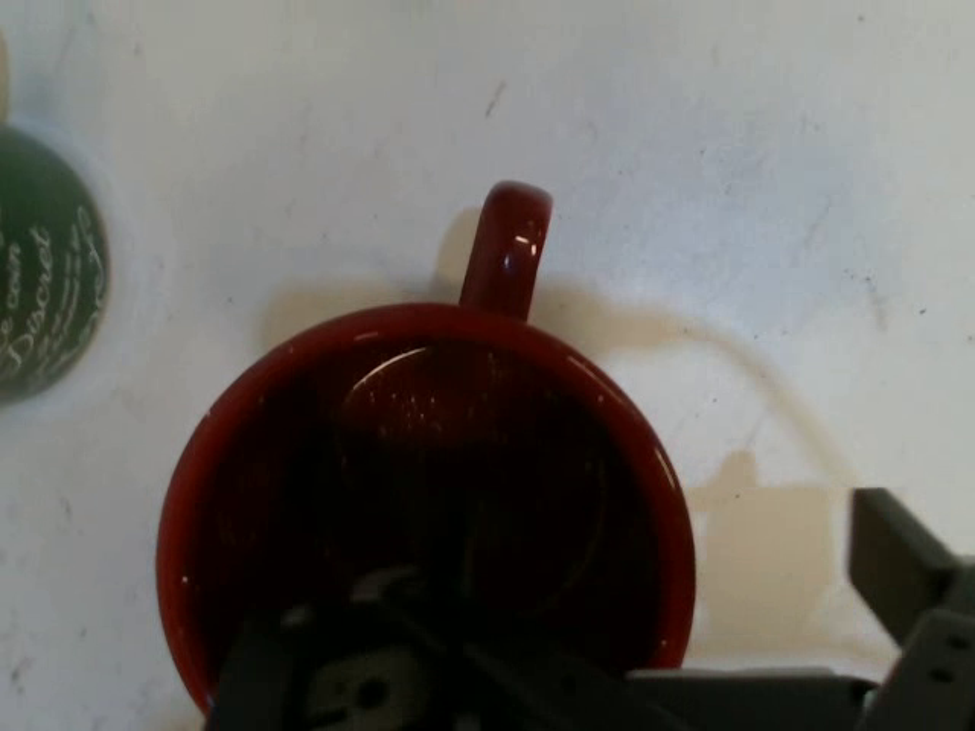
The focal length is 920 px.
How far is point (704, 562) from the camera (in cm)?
25.0
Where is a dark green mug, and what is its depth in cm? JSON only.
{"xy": [38, 280], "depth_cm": 20.9}
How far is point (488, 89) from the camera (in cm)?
24.5
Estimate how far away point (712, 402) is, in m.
0.247
